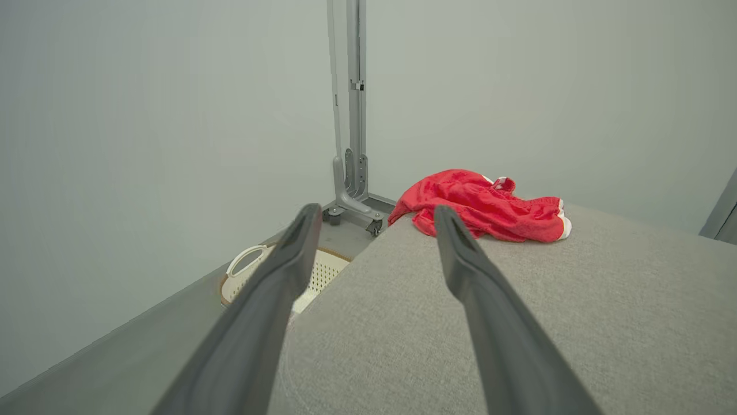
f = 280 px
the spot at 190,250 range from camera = 64.9 cm.
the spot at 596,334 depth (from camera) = 23.9 cm.
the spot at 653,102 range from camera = 56.7 cm.
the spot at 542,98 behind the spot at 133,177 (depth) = 16.8 cm.
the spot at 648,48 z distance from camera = 54.1 cm.
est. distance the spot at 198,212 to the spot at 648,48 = 102.4 cm.
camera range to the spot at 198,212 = 63.9 cm.
